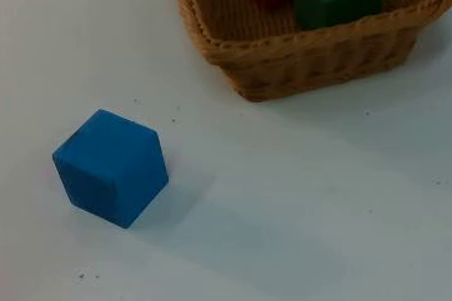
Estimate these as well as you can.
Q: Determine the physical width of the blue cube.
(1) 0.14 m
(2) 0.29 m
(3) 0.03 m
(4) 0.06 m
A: 4
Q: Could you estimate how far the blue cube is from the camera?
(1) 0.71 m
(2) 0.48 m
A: 2
